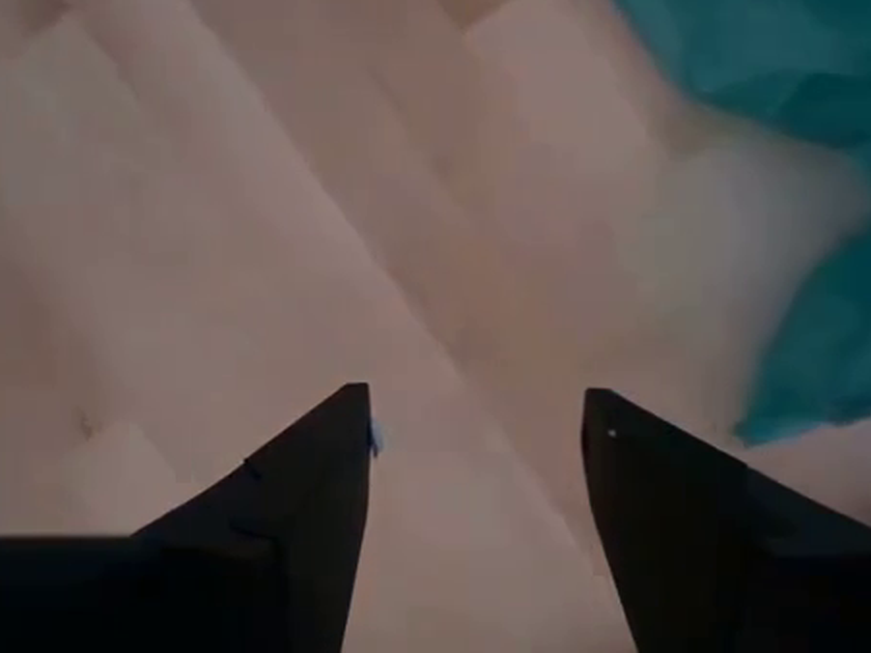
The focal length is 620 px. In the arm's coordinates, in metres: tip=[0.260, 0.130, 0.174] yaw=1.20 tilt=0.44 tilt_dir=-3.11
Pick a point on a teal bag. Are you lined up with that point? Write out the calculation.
Teal bag: pixel (860, 51)
Spot straight below the gripper: (529, 360)
Gap right in the picture: about 0.127 m
Gap up in the picture: about 0.120 m
Picture right, in the arm's axes = (cos(yaw), sin(yaw)) = (cos(1.20), sin(1.20)) = (0.362, 0.932)
Picture up, in the arm's axes = (-sin(yaw), cos(yaw)) = (-0.932, 0.362)
Move = gap right * picture right + gap up * picture up = 0.127 * (0.362, 0.932) + 0.120 * (-0.932, 0.362) = (-0.066, 0.162) m
Target = tip + move = (0.260, 0.130) + (-0.066, 0.162) = (0.194, 0.292) m
Distance to move = sqrt((-0.066)^2 + 0.162^2) = 0.175 m
Lined up (within 0.02 m)? 0.175 >= 0.02, so no
